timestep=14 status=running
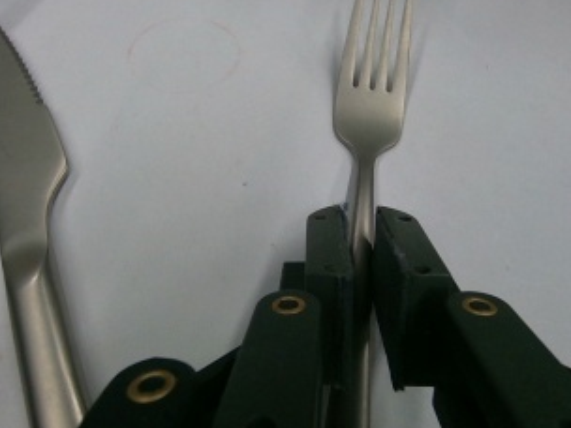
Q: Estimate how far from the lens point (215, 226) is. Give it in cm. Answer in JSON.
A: {"result_cm": 12.0}
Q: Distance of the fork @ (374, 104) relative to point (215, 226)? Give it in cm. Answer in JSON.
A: {"result_cm": 6.5}
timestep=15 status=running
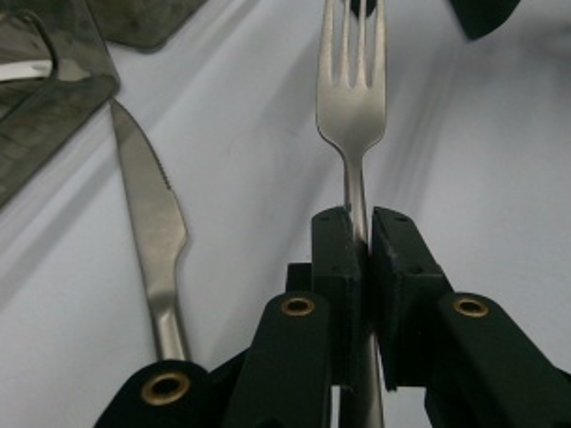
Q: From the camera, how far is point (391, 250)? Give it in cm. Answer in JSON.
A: {"result_cm": 8.0}
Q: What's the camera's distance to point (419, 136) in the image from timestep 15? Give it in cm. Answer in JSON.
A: {"result_cm": 21.2}
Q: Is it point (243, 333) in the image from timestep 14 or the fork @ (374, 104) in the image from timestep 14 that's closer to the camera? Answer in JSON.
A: {"result": "point (243, 333) in the image from timestep 14"}
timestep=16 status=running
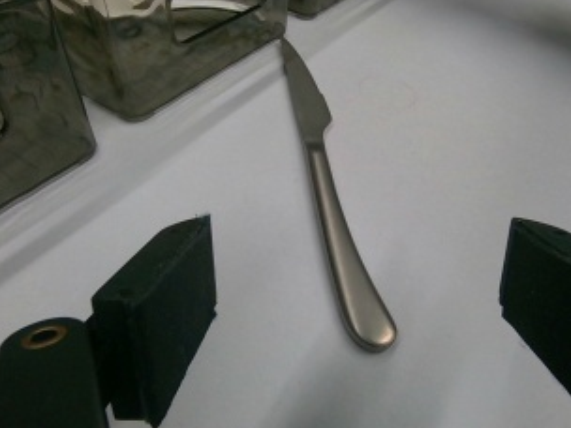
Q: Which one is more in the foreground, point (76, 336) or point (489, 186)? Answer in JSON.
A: {"result": "point (76, 336)"}
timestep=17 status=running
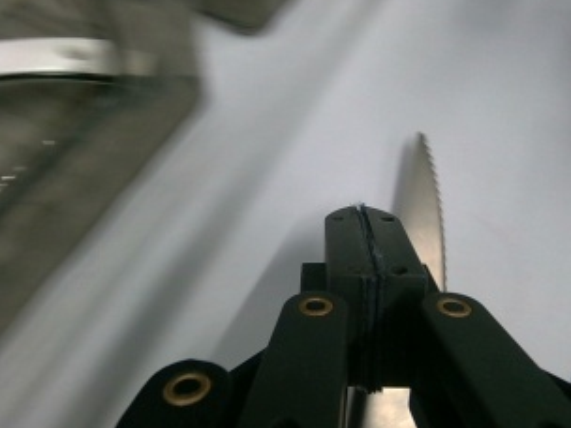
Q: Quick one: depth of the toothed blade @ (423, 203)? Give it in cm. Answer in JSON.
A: {"result_cm": 12.4}
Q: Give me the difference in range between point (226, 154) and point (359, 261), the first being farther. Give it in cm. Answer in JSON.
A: {"result_cm": 5.3}
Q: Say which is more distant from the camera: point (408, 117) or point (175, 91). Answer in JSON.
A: {"result": "point (408, 117)"}
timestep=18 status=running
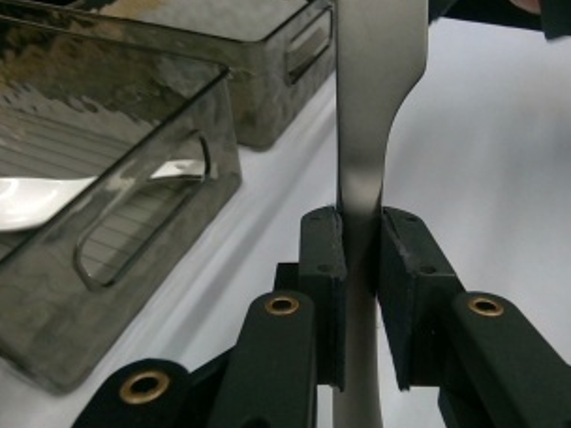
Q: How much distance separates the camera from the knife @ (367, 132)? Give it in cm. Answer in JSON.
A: {"result_cm": 9.4}
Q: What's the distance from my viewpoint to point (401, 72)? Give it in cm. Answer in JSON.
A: {"result_cm": 9.0}
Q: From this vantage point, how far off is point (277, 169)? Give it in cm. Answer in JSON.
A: {"result_cm": 27.4}
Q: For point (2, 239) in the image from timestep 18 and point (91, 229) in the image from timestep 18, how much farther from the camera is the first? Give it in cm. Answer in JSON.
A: {"result_cm": 8.6}
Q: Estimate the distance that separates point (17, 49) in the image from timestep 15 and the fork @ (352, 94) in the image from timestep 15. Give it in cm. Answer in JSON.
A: {"result_cm": 19.5}
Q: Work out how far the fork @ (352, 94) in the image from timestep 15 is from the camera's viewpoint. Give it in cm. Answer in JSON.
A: {"result_cm": 12.7}
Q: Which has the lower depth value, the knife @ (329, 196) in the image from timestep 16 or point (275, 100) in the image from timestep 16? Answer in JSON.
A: {"result": "knife @ (329, 196) in the image from timestep 16"}
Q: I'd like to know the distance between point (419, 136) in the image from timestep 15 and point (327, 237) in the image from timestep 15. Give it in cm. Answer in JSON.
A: {"result_cm": 14.6}
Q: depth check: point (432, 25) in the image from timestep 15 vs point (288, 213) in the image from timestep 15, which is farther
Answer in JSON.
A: {"result": "point (432, 25) in the image from timestep 15"}
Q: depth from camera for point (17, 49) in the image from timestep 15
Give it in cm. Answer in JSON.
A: {"result_cm": 22.6}
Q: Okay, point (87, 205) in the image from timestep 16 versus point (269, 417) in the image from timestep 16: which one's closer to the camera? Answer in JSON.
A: {"result": "point (269, 417) in the image from timestep 16"}
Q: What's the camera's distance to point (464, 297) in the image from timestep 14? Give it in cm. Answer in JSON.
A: {"result_cm": 6.6}
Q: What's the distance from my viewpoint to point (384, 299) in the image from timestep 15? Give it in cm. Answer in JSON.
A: {"result_cm": 7.9}
